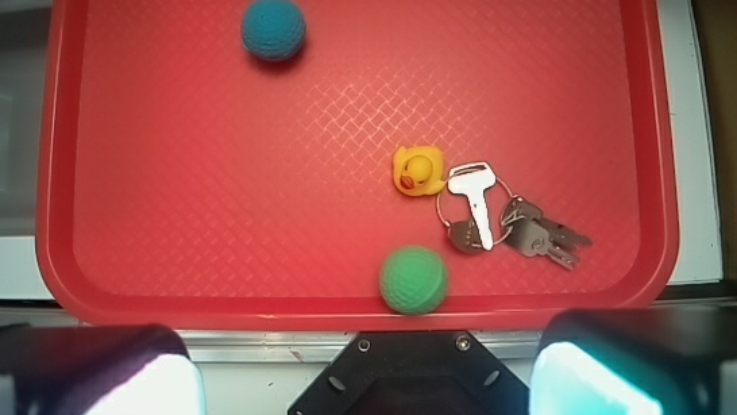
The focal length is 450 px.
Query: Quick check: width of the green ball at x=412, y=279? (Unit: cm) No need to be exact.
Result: That'd be about 4cm.
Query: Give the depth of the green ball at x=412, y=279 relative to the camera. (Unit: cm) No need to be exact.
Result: Depth: 26cm.
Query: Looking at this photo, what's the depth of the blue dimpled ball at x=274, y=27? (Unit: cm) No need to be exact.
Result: Close to 27cm.
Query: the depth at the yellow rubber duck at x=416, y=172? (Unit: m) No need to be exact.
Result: Its depth is about 0.27m.
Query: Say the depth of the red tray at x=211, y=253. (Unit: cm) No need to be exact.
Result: It's about 29cm away.
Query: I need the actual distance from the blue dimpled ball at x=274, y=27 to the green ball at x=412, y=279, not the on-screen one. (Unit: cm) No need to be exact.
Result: Just about 17cm.
